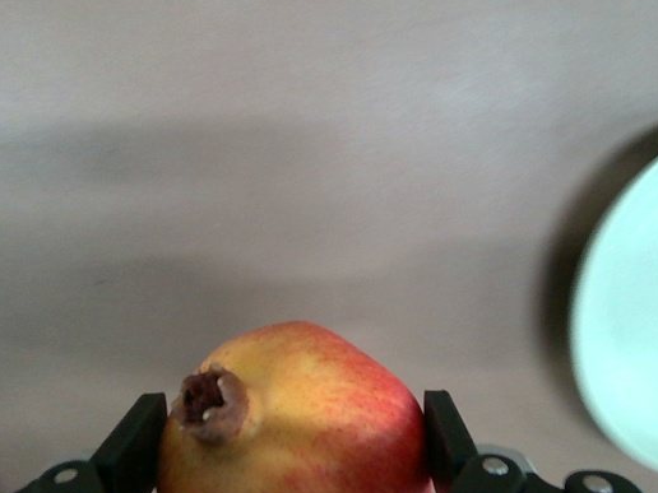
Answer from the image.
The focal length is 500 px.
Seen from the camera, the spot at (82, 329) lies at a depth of 28.3 centimetres.
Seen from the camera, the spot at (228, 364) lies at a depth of 12.8 centimetres.
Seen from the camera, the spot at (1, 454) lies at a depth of 29.9 centimetres.
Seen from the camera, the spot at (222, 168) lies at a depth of 26.6 centimetres.
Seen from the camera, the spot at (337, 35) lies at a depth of 25.2 centimetres.
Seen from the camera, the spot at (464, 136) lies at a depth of 26.8 centimetres.
